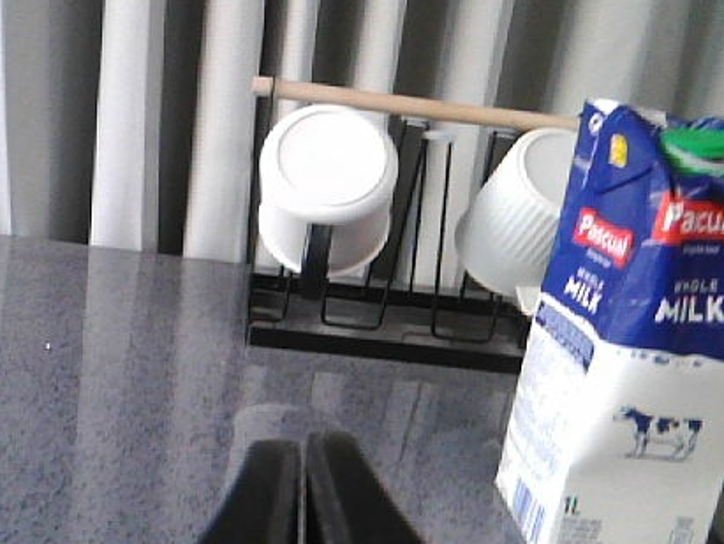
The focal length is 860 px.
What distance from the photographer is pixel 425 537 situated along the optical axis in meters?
0.390

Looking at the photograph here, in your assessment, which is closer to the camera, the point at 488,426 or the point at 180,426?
the point at 180,426

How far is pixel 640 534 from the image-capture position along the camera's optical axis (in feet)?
1.252

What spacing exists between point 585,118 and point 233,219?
434 millimetres

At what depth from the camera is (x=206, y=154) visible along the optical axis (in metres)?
0.749

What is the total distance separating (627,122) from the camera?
0.361 m

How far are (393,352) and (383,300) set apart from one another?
6.0 centimetres

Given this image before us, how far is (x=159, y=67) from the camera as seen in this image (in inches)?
28.50

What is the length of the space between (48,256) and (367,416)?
0.345 m

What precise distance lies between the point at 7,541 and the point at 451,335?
15.02 inches

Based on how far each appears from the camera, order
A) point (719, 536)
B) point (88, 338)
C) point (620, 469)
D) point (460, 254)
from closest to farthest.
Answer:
point (620, 469)
point (719, 536)
point (88, 338)
point (460, 254)

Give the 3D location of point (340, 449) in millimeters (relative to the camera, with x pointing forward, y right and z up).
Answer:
(107, -3, -22)

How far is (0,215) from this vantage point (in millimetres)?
748

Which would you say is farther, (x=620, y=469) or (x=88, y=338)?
(x=88, y=338)

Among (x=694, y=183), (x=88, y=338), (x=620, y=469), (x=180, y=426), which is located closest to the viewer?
(x=694, y=183)

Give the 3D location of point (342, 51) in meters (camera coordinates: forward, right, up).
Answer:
(0.748, -0.017, 0.190)

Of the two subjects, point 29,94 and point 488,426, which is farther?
point 29,94

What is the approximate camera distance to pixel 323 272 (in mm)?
541

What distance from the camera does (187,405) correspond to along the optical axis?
0.482 m

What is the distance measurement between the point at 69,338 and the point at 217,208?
243 mm

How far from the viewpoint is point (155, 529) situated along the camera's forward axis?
1.201ft

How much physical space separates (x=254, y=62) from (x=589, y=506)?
1.619 feet

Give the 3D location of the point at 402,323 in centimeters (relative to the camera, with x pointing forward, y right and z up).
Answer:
(67.6, 3.2, -4.0)
